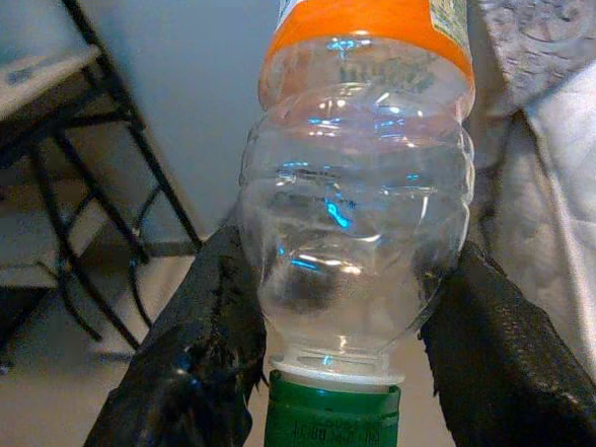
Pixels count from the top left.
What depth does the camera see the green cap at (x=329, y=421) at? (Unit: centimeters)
7.3 centimeters
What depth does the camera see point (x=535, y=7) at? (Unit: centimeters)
41.5 centimeters
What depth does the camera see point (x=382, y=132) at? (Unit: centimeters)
7.7 centimeters
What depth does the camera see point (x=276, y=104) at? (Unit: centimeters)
8.9 centimeters
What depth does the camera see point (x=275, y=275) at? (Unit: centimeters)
7.8 centimeters
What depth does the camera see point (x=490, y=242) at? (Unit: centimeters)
67.1 centimeters
